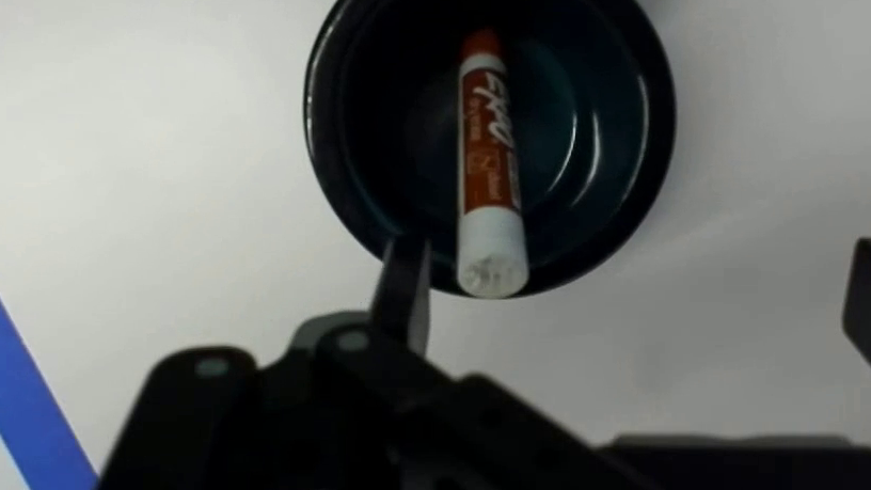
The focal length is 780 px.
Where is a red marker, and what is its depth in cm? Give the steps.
Location: (488, 141)
Edges: (458, 166), (516, 162)
Span in the image = √((516 - 458)² + (166 - 162)²) = 58 px
True span ≈ 1.5 cm
Depth = focal length × true span / span in the image = 780 × 1.5 / 58 = 20.2 cm
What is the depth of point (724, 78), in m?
0.314
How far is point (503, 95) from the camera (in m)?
0.229
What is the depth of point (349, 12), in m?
0.202
